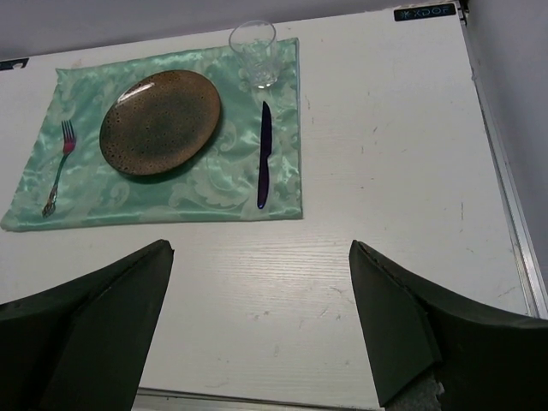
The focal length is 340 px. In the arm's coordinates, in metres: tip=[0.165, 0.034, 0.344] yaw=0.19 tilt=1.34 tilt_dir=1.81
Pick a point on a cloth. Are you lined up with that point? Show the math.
Cloth: at (214, 187)
Going straight down, the gripper lands at: (321, 329)
Offset right in the image ≈ -0.165 m
Offset up in the image ≈ 0.226 m
Image right, in the arm's axes = (cos(yaw), sin(yaw)) = (cos(0.19), sin(0.19)) = (0.982, 0.189)
Image up, in the arm's axes = (-sin(yaw), cos(yaw)) = (-0.189, 0.982)
Move = offset right × image right + offset up × image up = -0.165 × (0.982, 0.189) + 0.226 × (-0.189, 0.982) = (-0.205, 0.191) m
Goal = tip + move = (0.165, 0.034) + (-0.205, 0.191) = (-0.040, 0.225) m
Length of the move = √((-0.205)² + 0.191²) = 0.280 m
Lined up (within 0.02 m)? 0.280 ≥ 0.02, so no
